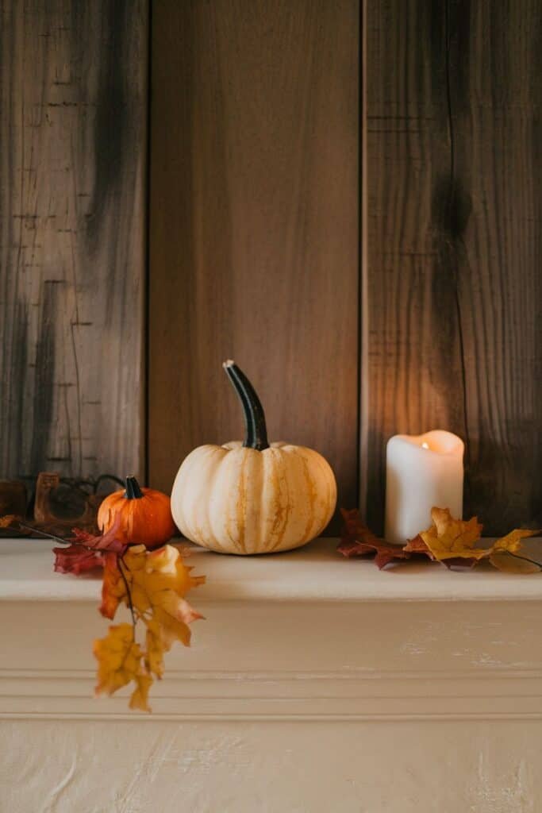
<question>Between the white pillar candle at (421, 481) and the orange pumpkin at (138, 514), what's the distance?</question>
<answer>The estimated distance from the orange pumpkin at (138, 514) to the white pillar candle at (421, 481) is 11 inches.</answer>
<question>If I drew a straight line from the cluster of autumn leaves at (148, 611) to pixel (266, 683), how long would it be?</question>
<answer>From the cluster of autumn leaves at (148, 611) to pixel (266, 683) it is 6 inches.</answer>
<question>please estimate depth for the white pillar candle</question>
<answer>The distance between the camera and the white pillar candle comes out to 42 inches.</answer>
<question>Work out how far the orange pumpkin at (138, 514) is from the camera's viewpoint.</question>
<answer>Measured from the camera, the orange pumpkin at (138, 514) is 40 inches away.</answer>
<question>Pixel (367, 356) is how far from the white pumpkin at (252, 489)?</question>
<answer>In the real scene, the white pumpkin at (252, 489) and pixel (367, 356) are separated by 9 inches, point to point.</answer>
